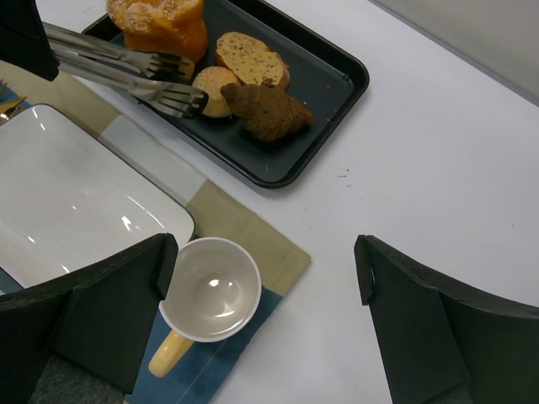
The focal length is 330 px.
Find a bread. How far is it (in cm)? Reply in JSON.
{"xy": [242, 54], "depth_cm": 43.9}
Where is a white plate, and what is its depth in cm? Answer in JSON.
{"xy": [76, 205], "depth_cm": 35.2}
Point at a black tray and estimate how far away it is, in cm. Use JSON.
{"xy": [330, 79], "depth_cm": 46.8}
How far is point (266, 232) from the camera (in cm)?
37.2
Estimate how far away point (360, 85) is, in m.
0.45
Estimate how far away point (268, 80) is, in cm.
41.2
